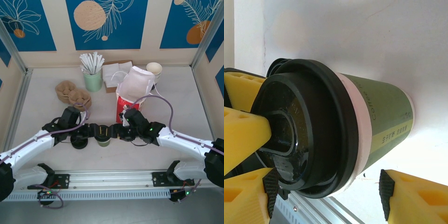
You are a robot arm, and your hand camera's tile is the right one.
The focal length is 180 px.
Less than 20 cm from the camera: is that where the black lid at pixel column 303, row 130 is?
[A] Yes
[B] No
A
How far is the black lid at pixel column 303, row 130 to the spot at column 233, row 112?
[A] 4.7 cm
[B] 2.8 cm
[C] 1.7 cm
A
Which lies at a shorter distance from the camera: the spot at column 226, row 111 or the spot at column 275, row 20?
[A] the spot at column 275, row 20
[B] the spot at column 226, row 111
B
